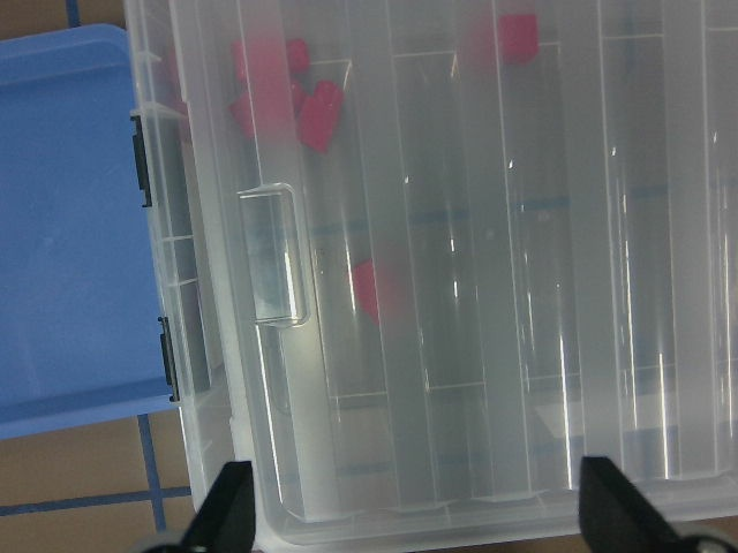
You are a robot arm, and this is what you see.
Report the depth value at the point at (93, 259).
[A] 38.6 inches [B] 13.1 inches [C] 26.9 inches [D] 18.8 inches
D

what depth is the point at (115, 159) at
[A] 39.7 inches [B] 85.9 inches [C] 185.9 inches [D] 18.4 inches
D

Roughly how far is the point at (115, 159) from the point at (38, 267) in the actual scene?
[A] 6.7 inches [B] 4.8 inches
B

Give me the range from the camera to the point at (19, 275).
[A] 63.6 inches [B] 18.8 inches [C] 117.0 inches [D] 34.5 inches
B

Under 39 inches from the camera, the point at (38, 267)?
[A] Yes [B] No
A

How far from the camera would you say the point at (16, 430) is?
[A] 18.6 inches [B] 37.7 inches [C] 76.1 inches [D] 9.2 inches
A

